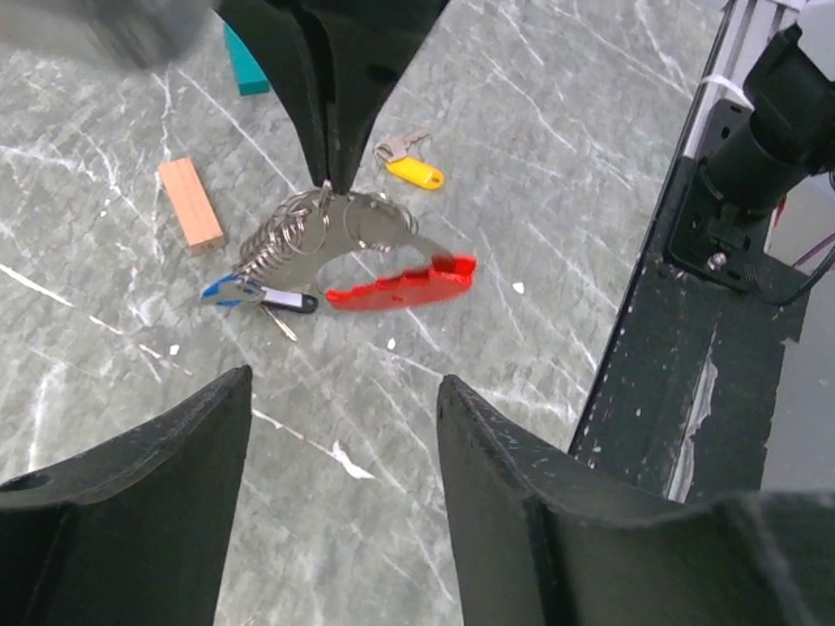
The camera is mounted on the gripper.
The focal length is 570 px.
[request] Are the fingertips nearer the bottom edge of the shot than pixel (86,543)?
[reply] No.
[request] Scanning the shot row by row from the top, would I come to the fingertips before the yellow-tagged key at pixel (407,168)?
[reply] No.
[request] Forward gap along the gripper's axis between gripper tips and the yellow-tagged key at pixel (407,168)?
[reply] 291 millimetres.
